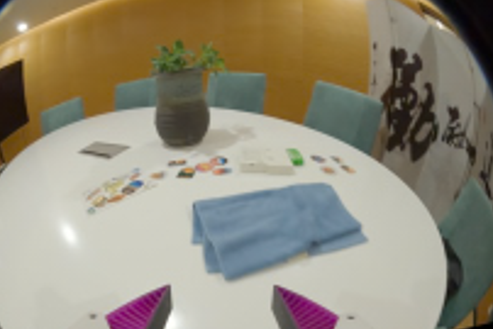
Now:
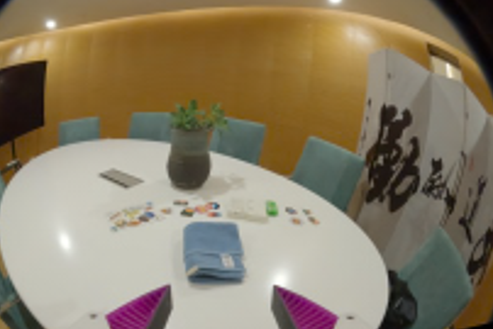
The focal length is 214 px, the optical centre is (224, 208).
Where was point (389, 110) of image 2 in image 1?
[399, 53]
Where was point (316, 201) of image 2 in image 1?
[341, 147]
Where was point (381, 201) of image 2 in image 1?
[403, 149]
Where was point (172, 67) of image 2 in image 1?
[154, 36]
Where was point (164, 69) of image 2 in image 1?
[146, 39]
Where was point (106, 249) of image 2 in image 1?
[81, 240]
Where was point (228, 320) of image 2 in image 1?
out of view
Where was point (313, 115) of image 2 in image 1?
[313, 65]
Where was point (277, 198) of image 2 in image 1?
[297, 145]
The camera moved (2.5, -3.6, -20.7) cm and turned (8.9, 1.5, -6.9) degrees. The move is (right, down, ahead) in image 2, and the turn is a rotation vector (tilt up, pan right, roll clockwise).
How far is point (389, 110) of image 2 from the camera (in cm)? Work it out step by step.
Match in image 1: (399, 53)
Lens distortion: too large to triangulate
Depth by eye ≈ 98.5 cm
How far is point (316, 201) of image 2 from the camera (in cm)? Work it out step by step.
Match in image 1: (341, 147)
Lens distortion: too large to triangulate
Depth by eye ≈ 101.7 cm
